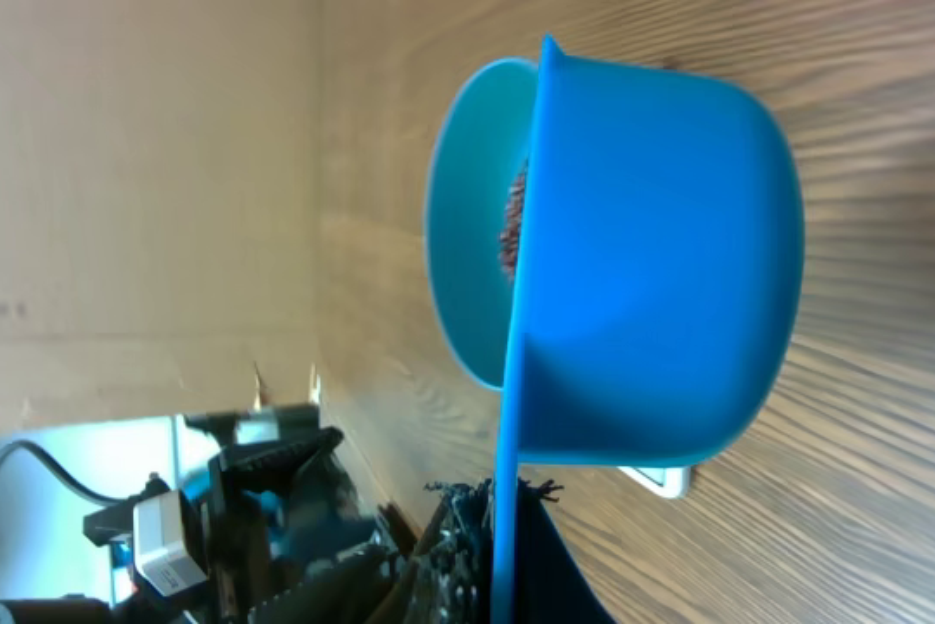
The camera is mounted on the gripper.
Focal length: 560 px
1. Can the hand, opened 120 mm, get around the blue bowl at column 482, row 148? Return a boolean.
True
2. Actual length of the blue bowl at column 482, row 148, please. Report lengths in mm.
Roughly 161 mm.
3. Report the depth value at the blue bowl at column 482, row 148. Report lengths in mm.
Roughly 344 mm.
